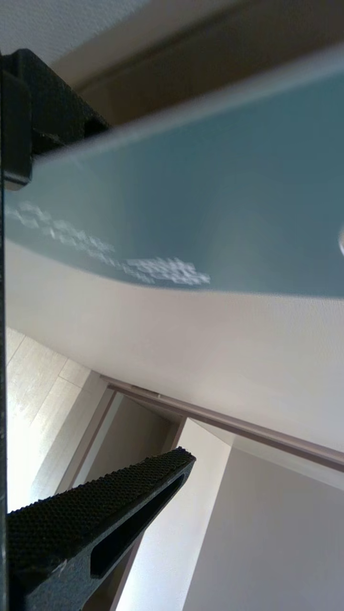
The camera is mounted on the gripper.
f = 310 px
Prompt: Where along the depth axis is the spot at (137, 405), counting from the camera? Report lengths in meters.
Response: About 1.281 m.

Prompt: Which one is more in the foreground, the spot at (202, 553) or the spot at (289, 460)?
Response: That's the spot at (289, 460).

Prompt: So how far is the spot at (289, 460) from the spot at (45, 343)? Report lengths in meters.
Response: Around 0.826 m, point to point.

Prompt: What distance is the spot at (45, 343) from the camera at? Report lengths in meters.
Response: Close to 0.941 m.

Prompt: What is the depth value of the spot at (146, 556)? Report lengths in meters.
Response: Looks like 0.912 m.

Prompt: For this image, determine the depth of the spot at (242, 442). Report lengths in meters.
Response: The depth is 1.049 m.

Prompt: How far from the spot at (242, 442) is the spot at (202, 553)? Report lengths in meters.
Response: Roughly 0.502 m.

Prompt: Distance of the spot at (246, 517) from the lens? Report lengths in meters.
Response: The depth is 1.164 m.

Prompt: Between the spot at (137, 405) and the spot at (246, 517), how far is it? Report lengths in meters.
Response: That's roughly 0.586 m.

